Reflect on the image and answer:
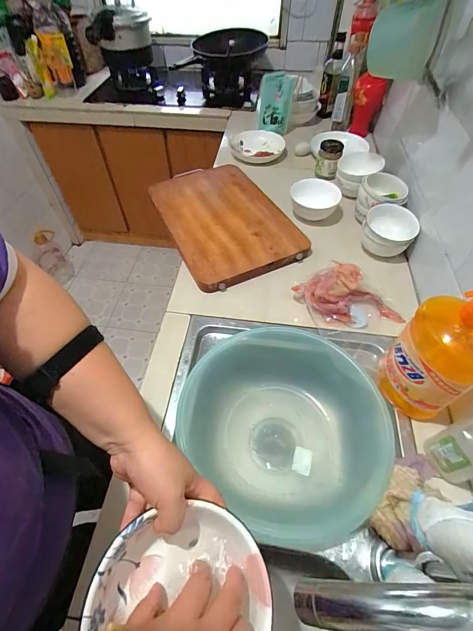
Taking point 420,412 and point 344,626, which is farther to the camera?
point 420,412

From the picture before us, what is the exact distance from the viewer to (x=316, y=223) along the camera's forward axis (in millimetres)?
820

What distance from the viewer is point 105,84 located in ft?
4.504

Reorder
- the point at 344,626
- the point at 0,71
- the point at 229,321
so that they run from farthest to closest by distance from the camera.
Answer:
the point at 0,71 > the point at 229,321 > the point at 344,626

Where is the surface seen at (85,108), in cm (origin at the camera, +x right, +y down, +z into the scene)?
(-59.6, -81.6, 120.3)

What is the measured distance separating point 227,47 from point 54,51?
640 mm

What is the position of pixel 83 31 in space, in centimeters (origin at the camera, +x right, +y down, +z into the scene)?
(-58.0, -108.0, 115.2)

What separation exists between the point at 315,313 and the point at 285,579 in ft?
1.503

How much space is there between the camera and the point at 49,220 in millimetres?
1562

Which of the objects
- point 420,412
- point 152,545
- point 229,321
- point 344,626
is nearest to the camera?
point 344,626

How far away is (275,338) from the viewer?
0.635 m

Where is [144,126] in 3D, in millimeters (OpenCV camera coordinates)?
(-372, -764, 1244)

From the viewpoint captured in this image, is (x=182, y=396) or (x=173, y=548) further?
(x=182, y=396)

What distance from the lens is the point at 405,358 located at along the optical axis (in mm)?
484

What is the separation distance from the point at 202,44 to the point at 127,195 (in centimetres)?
71.3

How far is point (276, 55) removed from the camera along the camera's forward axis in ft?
5.026

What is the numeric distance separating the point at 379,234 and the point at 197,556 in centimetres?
66.3

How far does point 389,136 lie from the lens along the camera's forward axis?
40.93 inches

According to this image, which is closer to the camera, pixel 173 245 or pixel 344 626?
pixel 344 626

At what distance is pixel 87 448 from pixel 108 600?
0.233 metres

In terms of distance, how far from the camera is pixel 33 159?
137.1 cm

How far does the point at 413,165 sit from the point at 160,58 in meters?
1.262

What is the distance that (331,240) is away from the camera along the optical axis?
0.811 m
